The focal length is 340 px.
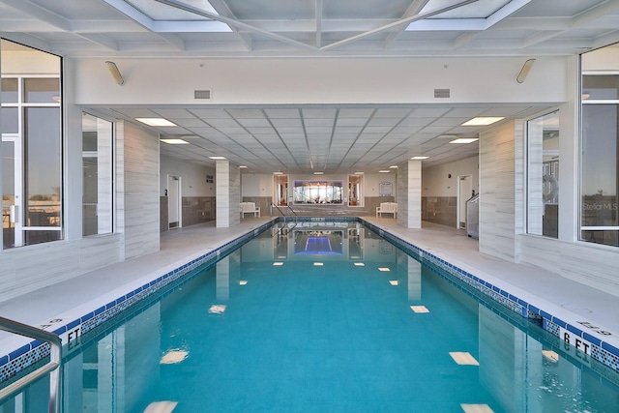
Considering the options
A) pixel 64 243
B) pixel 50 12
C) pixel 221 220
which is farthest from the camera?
pixel 221 220

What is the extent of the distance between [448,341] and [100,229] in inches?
206

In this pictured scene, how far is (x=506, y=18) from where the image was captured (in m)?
3.52

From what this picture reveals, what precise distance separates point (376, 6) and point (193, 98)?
103 inches

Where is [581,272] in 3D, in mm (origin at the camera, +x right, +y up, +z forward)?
(3374, -815, 4168)

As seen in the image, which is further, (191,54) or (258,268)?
(258,268)

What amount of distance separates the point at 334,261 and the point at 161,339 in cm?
411

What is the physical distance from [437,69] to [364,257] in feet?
13.0

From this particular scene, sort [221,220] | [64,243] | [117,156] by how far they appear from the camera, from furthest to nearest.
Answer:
[221,220] > [117,156] > [64,243]

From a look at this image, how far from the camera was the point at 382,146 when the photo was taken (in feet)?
27.3

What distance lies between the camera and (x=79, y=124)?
15.4 ft

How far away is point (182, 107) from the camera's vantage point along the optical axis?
4758 mm

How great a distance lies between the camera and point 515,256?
216 inches

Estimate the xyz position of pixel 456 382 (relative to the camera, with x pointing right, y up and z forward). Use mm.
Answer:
(1052, -1264, 2414)

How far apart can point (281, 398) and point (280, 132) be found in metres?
5.26

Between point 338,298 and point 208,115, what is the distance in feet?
11.1

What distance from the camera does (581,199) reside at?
439cm

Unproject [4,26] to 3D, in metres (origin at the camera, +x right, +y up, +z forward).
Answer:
(-3.21, 1.89, 3.54)

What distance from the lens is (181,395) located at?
2232 mm

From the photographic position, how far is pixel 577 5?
133 inches

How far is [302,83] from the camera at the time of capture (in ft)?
14.9

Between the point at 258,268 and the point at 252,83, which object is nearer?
the point at 252,83
